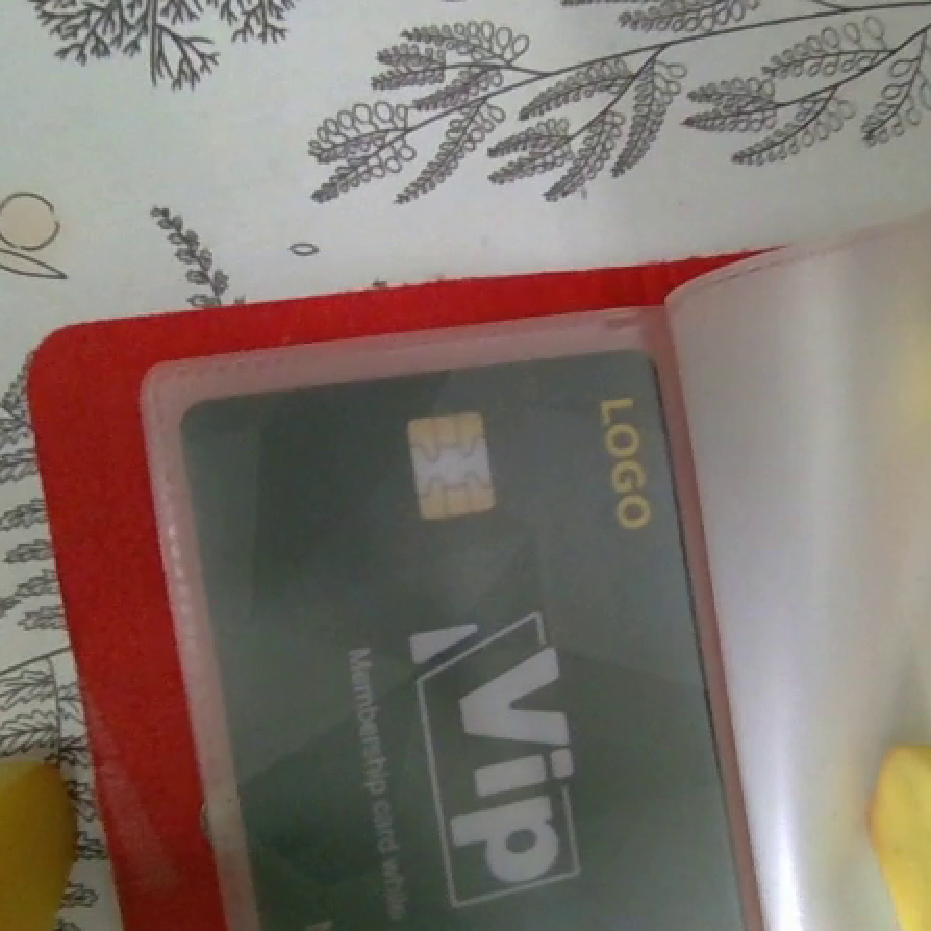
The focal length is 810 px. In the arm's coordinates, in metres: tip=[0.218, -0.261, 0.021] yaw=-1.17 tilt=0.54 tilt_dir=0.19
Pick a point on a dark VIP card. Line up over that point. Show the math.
Dark VIP card: at (467, 667)
Going straight down, the gripper lands at: (468, 798)
Gap right in the picture ≈ -0.001 m
Gap up in the picture ≈ 0.016 m
Picture right, in the arm's axes = (cos(yaw), sin(yaw)) = (cos(-1.17), sin(-1.17)) = (0.390, -0.921)
Picture up, in the arm's axes = (-sin(yaw), cos(yaw)) = (0.921, 0.390)
Move = gap right × picture right + gap up × picture up = -0.001 × (0.390, -0.921) + 0.016 × (0.921, 0.390) = (0.014, 0.007) m
New position = tip + move = (0.218, -0.261) + (0.014, 0.007) = (0.232, -0.254) m
Length of the move = √(0.014² + 0.007²) = 0.016 m
Lined up already (within 0.02 m)? 0.016 < 0.02, so yes
